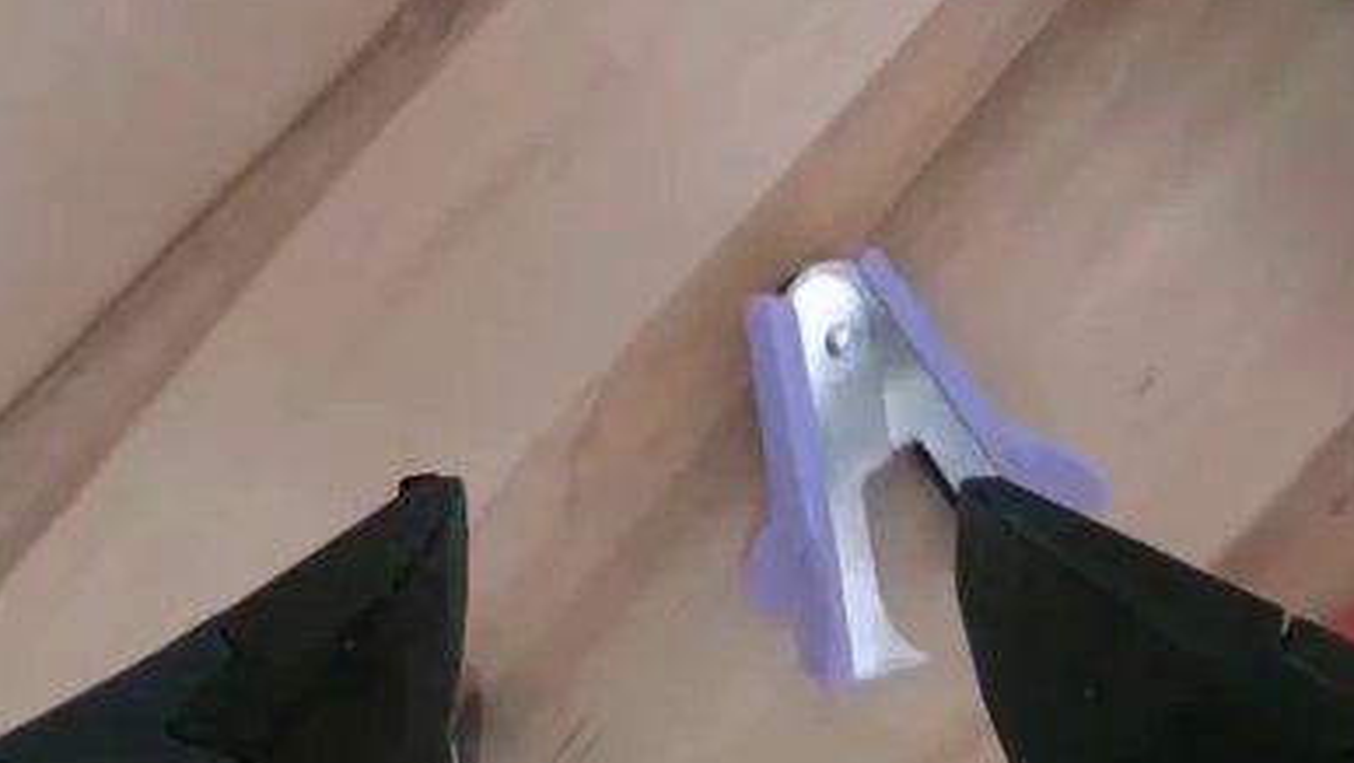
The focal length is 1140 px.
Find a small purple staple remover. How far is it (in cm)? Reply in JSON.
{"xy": [869, 456], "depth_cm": 14.2}
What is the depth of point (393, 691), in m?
0.081
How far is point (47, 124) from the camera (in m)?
0.140
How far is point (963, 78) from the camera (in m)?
0.155
